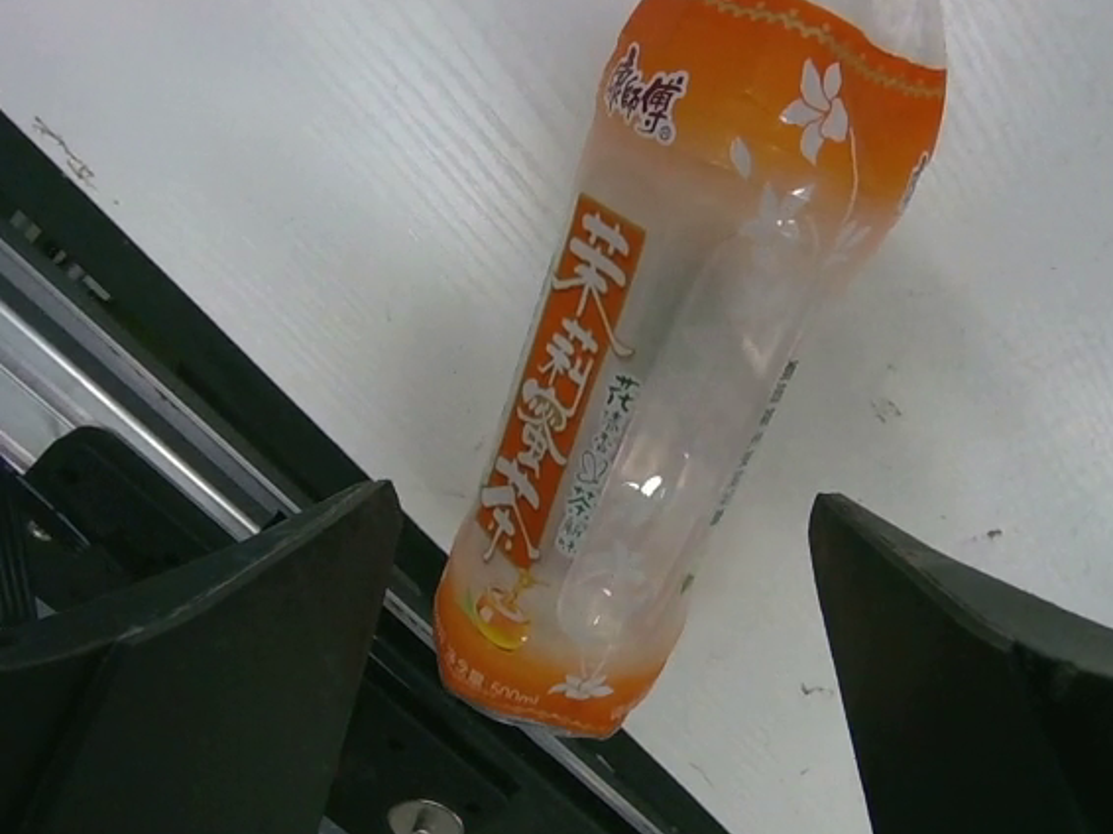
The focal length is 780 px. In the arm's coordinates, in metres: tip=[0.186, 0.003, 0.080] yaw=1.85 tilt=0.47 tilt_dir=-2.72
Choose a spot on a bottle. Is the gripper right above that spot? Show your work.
Bottle: at (689, 329)
Where the gripper would land: (604, 480)
Error right in the image ~ 0.016 m
Error up in the image ~ 0.033 m
Image right, in the arm's axes = (cos(yaw), sin(yaw)) = (cos(1.85), sin(1.85)) = (-0.276, 0.961)
Image up, in the arm's axes = (-sin(yaw), cos(yaw)) = (-0.961, -0.276)
Move = error right * image right + error up * image up = 0.016 * (-0.276, 0.961) + 0.033 * (-0.961, -0.276) = (-0.036, 0.006) m
Goal = tip + move = (0.186, 0.003) + (-0.036, 0.006) = (0.150, 0.009) m
Distance to move = sqrt((-0.036)**2 + 0.006**2) = 0.036 m
Lined up (within 0.02 m)? 0.036 >= 0.02, so no
